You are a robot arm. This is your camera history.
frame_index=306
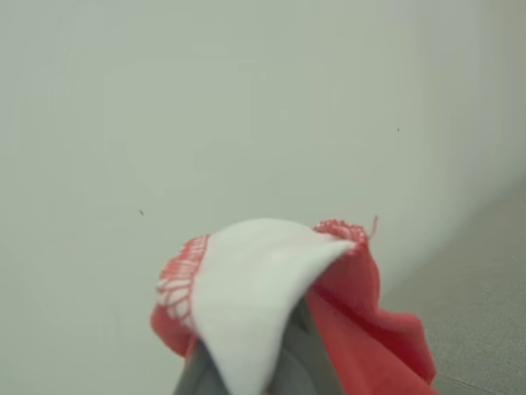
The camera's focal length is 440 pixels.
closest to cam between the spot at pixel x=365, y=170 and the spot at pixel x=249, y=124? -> the spot at pixel x=249, y=124
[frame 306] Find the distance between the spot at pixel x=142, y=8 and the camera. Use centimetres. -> 61.7 cm
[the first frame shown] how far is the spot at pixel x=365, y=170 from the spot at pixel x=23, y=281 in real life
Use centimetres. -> 63.4 cm
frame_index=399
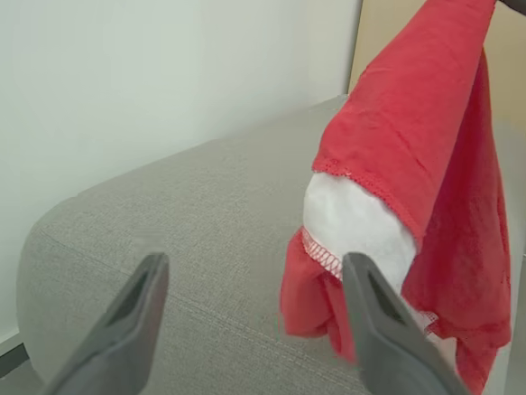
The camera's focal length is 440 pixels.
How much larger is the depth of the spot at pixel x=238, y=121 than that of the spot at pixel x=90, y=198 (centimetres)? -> 54.9 cm
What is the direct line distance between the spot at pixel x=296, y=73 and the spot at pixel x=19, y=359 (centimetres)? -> 102.1 cm
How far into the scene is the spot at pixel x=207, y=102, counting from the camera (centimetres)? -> 98.3 cm
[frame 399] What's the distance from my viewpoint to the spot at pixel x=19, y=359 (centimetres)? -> 68.3 cm
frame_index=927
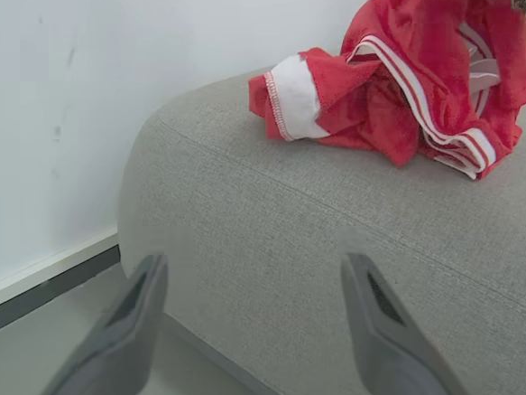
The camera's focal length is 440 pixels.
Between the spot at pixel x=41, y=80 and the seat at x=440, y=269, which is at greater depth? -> the spot at pixel x=41, y=80
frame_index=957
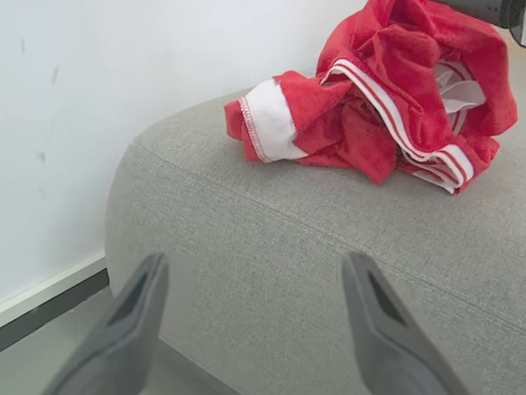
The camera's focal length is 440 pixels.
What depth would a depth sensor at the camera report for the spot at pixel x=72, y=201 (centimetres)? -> 59.7 cm
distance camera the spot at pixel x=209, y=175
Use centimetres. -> 42.8 cm
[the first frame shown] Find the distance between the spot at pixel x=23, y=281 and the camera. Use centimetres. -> 51.4 cm
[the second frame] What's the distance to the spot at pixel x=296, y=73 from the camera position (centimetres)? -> 131.8 cm
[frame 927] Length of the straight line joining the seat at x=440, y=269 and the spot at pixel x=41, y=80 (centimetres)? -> 46.0 cm
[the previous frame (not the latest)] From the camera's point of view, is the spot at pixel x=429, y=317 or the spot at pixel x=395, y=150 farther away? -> the spot at pixel x=395, y=150
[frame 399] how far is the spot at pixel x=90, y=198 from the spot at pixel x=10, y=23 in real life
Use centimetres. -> 25.3 cm
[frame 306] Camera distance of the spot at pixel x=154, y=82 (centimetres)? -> 62.8 cm
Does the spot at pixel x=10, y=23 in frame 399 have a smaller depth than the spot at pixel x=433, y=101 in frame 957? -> no
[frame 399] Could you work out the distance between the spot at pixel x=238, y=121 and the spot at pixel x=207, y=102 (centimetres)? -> 13.6 cm
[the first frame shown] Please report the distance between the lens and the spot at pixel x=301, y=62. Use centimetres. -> 78.7 cm
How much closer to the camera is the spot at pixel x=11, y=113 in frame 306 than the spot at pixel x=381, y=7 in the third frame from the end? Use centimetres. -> 105.4 cm
